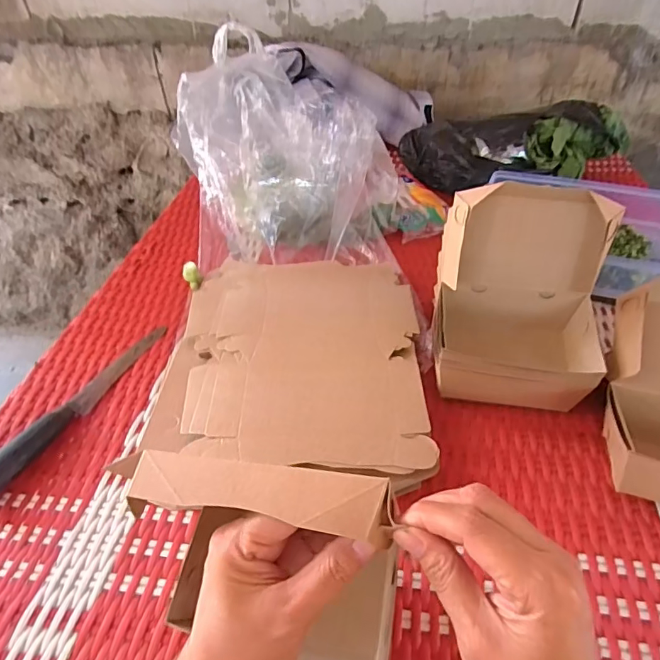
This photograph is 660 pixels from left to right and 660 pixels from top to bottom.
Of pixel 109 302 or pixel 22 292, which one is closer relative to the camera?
pixel 109 302

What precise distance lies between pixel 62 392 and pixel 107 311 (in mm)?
130

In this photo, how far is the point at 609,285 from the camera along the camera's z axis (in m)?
0.589

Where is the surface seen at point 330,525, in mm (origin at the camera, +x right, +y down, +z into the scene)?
(0, 94, 231)

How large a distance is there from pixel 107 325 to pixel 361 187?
0.395 metres

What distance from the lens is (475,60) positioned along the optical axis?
1057 millimetres

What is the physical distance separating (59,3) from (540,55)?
1085mm

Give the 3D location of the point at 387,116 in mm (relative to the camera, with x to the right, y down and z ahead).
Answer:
(108, -403, 916)

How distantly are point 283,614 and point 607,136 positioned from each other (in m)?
0.843

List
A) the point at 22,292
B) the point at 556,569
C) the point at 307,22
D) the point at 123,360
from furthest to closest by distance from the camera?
the point at 22,292, the point at 307,22, the point at 123,360, the point at 556,569

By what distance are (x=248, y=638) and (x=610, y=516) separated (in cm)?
31.3

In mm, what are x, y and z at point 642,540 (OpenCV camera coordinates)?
(243, 163, 372)

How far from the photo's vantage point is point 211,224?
0.664m

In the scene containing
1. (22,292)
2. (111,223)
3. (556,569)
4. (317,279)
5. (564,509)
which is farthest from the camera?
(22,292)

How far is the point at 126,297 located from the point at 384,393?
0.378 metres

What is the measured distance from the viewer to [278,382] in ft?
1.536

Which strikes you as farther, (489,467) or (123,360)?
(123,360)

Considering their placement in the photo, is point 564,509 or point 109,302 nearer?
point 564,509

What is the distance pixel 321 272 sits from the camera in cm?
61.5

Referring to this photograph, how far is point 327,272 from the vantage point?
613mm

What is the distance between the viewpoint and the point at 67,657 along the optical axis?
1.067ft

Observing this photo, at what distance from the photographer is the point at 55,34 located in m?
1.162

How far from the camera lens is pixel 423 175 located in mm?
826
